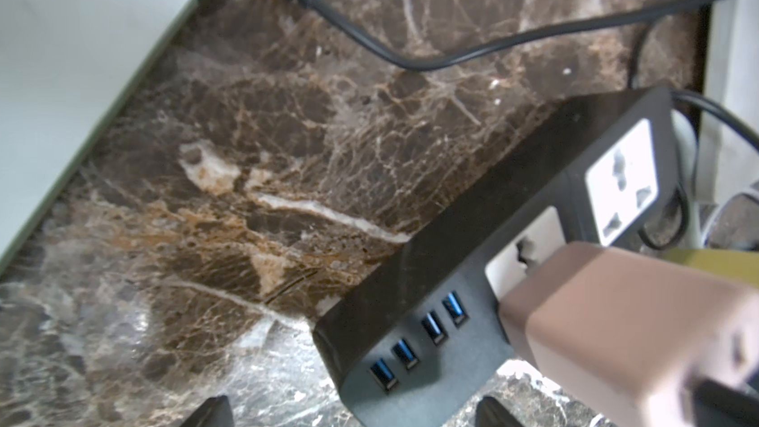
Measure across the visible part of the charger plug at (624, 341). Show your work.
Actual size ≈ 4.3 cm
Opposite edges: (583, 402), (676, 265)
Size in the image = sqrt((676 - 583)^2 + (402 - 265)^2) = 166 px
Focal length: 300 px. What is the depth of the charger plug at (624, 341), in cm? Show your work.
Distance from the camera = focal length * actual size / size in the image = 300 * 4.3 / 166 = 7.8 cm
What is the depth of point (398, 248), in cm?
12.2
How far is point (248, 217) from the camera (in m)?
0.099
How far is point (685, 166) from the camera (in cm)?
16.9
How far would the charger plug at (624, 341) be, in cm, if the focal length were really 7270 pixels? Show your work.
Distance from the camera = focal length * actual size / size in the image = 7270 * 4.3 / 166 = 188.3 cm
